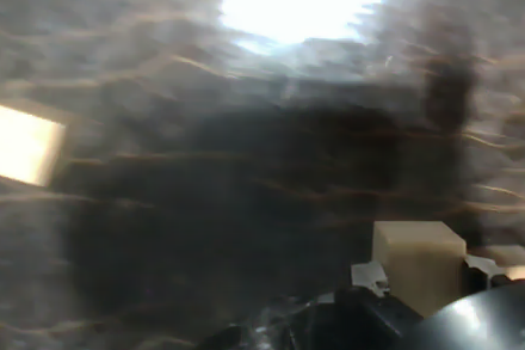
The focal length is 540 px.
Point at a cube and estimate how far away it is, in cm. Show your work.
Location: (20, 131)
Opposite edges: (8, 177), (31, 101)
Size in the image = √((31 − 8)² + (177 − 101)²) = 79 px
True size ≈ 3.8 cm
Depth = focal length × true size / size in the image = 540 × 3.8 / 79 = 26.0 cm
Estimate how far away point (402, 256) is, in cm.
18.3
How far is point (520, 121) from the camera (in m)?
0.277
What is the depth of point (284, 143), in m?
0.267
